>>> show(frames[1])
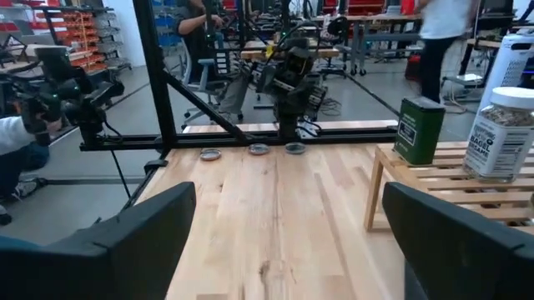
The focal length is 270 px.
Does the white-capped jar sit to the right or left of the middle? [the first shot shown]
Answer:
right
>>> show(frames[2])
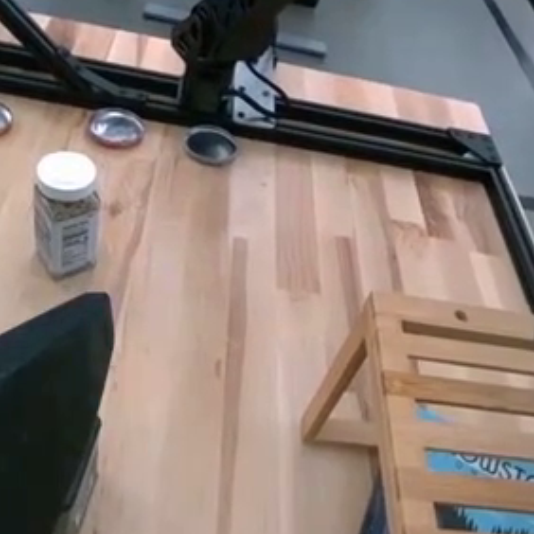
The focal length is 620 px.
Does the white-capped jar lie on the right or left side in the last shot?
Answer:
left
